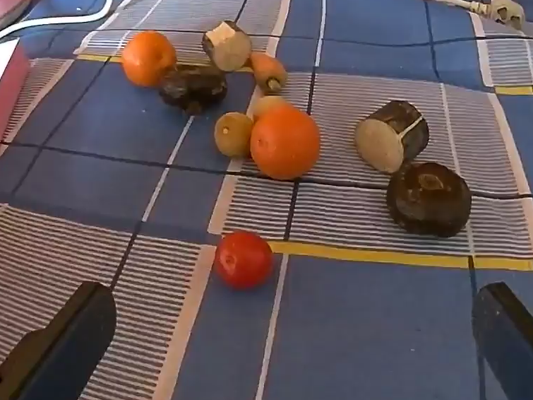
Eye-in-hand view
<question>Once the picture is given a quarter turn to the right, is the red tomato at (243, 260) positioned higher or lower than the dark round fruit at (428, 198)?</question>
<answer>higher</answer>
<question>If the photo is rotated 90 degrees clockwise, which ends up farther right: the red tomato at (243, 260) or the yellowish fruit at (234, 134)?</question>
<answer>the yellowish fruit</answer>
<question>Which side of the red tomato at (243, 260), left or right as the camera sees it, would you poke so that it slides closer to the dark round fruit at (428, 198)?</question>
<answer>left</answer>
